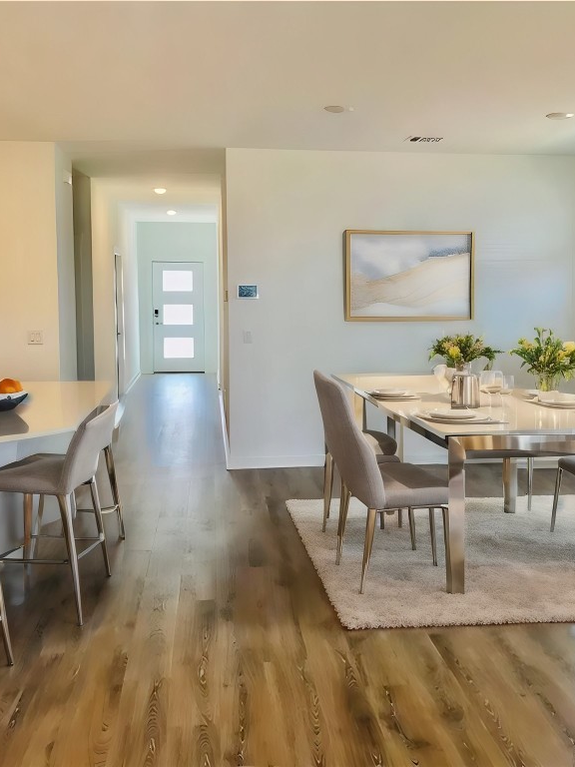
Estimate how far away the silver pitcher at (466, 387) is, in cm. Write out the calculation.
Opposite edges: (465, 370), (465, 408)
Real size ≈ 18.4 cm
Apparent size = 408 − 370 = 38 px
Focal length ≈ 800 px
Depth = focal length × real size ÷ apparent size = 800 × 18.4 ÷ 38 = 387.4 cm
